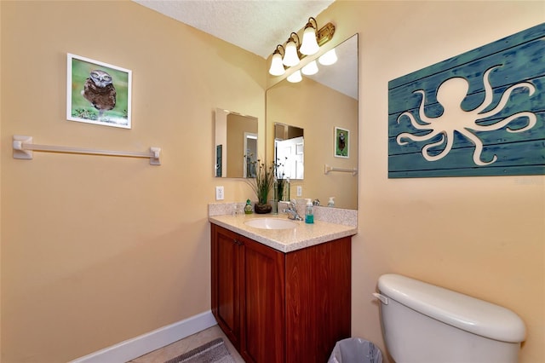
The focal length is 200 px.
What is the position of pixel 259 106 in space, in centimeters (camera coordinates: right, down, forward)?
(-13, -73, 198)

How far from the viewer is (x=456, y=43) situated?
2.92 ft

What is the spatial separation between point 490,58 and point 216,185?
1.71 metres

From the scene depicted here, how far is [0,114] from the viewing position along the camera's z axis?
41.1 inches

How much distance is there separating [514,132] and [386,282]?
78 cm

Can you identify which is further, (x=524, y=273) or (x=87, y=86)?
(x=87, y=86)

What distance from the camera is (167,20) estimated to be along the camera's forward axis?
4.95 feet

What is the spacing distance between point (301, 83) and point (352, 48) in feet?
1.65

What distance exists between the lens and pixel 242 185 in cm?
188

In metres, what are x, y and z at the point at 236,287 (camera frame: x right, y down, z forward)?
(-0.24, 0.69, 1.33)

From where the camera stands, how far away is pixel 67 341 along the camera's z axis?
120 centimetres

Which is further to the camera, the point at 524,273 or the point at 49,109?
the point at 49,109

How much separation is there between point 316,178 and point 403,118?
0.70 meters

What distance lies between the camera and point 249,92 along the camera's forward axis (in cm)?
192

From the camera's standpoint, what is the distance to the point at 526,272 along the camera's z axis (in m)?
0.74

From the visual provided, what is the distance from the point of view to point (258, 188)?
193cm

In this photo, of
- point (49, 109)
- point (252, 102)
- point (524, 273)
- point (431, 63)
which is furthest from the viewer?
point (252, 102)

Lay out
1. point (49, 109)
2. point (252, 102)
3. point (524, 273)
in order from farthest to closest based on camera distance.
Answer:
point (252, 102), point (49, 109), point (524, 273)

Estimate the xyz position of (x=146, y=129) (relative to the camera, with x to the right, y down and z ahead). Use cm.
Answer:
(-89, -36, 143)

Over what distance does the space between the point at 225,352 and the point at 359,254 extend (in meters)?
1.15

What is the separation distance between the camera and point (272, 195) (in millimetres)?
1944

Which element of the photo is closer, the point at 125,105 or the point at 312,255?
the point at 312,255

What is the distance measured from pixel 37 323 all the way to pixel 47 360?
0.22m
